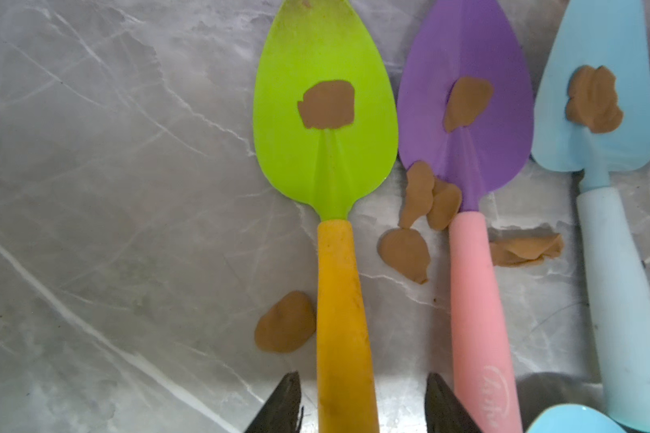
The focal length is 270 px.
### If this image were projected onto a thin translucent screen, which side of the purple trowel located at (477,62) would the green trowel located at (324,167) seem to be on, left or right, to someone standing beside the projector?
left

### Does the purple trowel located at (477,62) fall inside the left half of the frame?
no

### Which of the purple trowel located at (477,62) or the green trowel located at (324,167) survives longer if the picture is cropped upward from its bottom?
the purple trowel

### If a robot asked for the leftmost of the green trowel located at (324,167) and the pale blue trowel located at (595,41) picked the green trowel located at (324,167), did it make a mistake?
no

